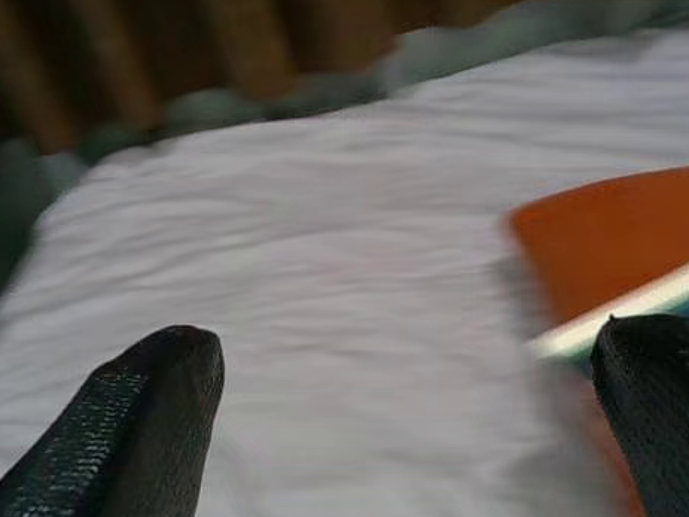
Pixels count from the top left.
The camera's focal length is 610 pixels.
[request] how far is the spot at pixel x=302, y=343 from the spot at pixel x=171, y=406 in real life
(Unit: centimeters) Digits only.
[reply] 43.5
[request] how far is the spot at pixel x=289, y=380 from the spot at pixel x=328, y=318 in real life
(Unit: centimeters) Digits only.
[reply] 7.6
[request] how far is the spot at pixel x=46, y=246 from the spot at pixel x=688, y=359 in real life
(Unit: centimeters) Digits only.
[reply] 81.8
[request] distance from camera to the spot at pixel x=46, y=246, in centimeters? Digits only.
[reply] 77.5
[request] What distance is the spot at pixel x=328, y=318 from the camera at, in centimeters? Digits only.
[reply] 52.9
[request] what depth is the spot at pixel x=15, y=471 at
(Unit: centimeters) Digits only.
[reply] 6.2
